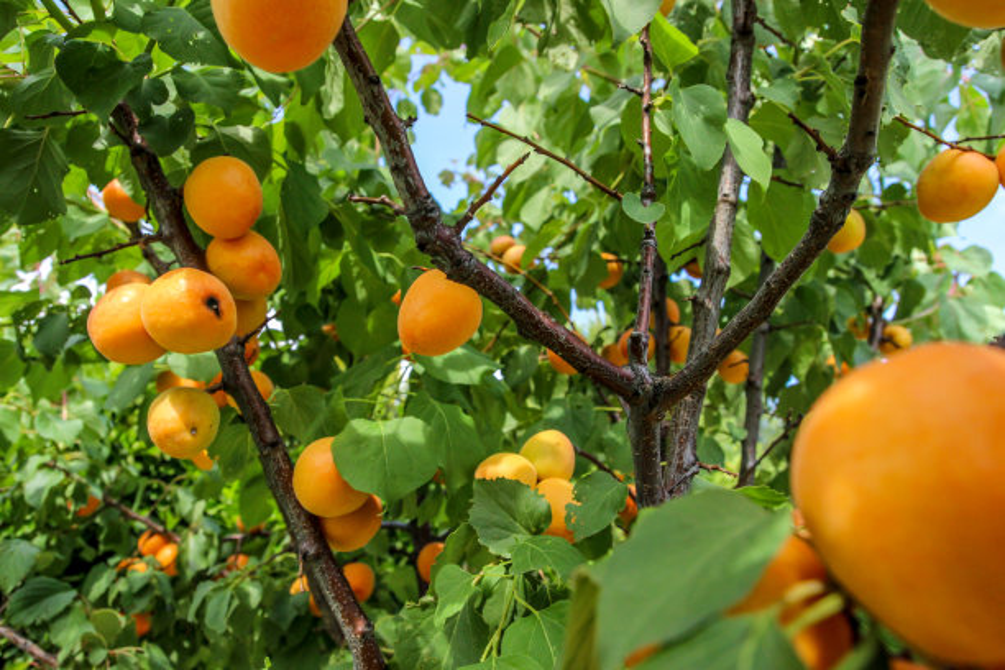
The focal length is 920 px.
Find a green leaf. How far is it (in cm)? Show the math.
Pixel: (386, 455)
Opposite edges: (332, 450), (435, 460)
Apparent span = sqrt((435 - 332)**2 + (460 - 450)**2) = 103 px
Actual span ~ 6.3 cm
Distance = focal length * actual span / apparent span = 920 * 6.3 / 103 = 56.3 cm
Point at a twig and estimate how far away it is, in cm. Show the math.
Pixel: (550, 156)
Opposite edges: (468, 114), (623, 196)
Apparent span = sqrt((623 - 468)**2 + (196 - 114)**2) = 175 px
Actual span ~ 9.8 cm
Distance = focal length * actual span / apparent span = 920 * 9.8 / 175 = 51.5 cm
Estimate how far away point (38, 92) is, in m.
0.588
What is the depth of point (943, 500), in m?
0.240
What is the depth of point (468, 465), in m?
0.628
